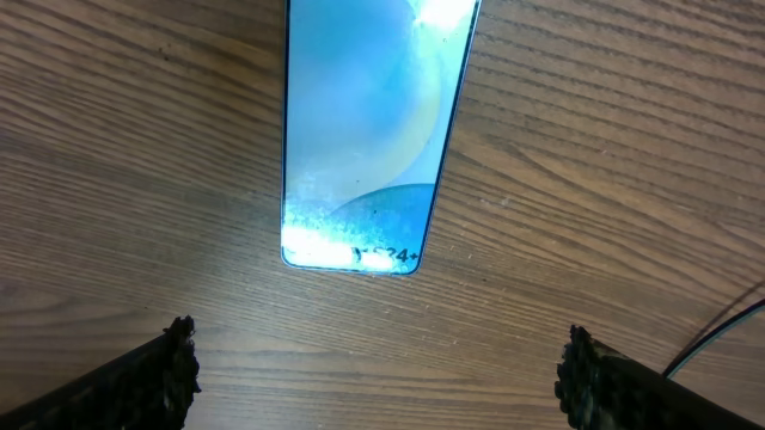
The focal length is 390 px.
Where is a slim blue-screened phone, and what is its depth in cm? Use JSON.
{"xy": [375, 59], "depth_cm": 16.0}
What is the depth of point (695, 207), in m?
0.22
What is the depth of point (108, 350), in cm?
24.1
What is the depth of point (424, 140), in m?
0.18
